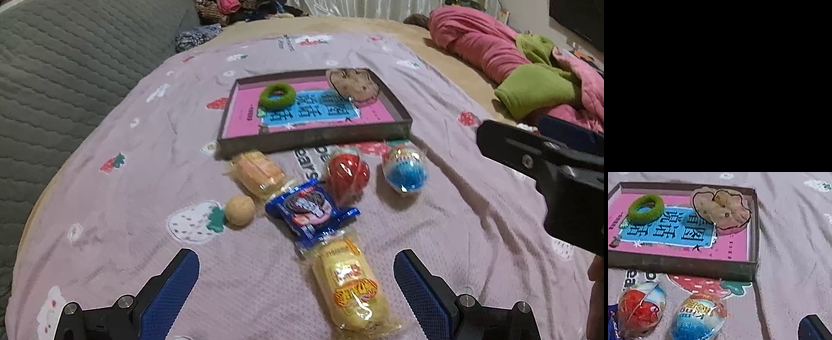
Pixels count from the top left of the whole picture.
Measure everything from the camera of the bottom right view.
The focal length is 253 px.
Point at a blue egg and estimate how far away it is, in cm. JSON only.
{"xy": [698, 320], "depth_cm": 24.2}
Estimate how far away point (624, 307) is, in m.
0.261
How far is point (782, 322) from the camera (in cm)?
28.7
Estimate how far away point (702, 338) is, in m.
0.240
